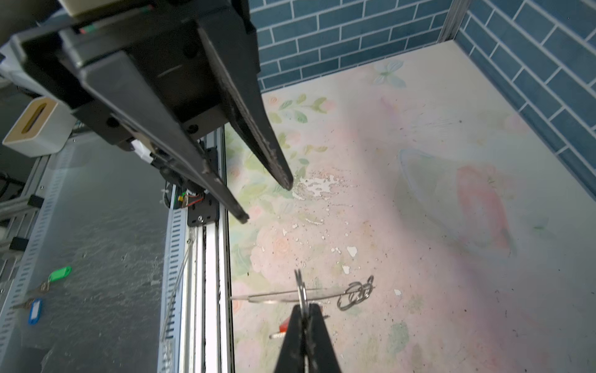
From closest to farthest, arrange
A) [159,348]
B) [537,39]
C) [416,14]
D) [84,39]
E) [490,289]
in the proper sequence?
1. [84,39]
2. [490,289]
3. [159,348]
4. [537,39]
5. [416,14]

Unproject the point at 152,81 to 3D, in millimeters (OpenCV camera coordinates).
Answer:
(-68, -46, 102)

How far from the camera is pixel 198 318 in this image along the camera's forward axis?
0.394m

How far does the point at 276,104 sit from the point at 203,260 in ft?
1.401

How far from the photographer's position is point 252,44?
4.35 inches

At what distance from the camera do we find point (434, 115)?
51.5 centimetres

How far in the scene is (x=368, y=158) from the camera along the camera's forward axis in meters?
0.489

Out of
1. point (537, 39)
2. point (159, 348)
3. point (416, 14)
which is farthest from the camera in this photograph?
point (416, 14)

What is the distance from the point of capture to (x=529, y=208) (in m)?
0.389

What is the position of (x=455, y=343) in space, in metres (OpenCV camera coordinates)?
(0.251, 0.235, 0.318)

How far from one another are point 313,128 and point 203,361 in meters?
0.513

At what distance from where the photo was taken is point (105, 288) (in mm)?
447

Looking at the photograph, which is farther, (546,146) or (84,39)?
(546,146)

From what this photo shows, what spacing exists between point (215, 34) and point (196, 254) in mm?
443

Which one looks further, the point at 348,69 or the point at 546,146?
the point at 348,69

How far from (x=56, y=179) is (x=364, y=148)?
85.0 cm

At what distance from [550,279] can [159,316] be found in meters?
0.705

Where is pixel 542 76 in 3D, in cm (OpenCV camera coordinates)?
(52.6, -22.3, 44.6)

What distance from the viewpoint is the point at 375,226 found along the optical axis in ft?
1.371

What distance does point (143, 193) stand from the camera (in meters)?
0.544

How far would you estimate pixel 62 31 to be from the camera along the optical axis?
85 millimetres

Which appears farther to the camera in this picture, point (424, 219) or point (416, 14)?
point (416, 14)

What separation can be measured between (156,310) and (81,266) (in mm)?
231
